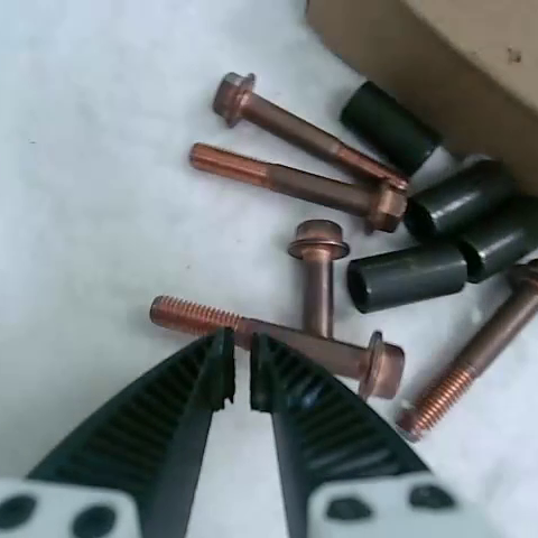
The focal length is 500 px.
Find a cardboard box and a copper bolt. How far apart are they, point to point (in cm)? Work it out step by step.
Cardboard box: pixel (435, 62), depth ~ 17.5 cm
Copper bolt: pixel (376, 364), depth ~ 15.8 cm
Gap across the image ~ 10.4 cm
Depth gap = 17.5 - 15.8 = 1.7 cm
Total distance = sqrt(gap across the image**2 + depth gap**2) = sqrt(10.4**2 + 1.7**2) = 10.5 cm
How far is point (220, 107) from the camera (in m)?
0.191
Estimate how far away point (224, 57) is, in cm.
21.2
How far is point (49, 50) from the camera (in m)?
0.204
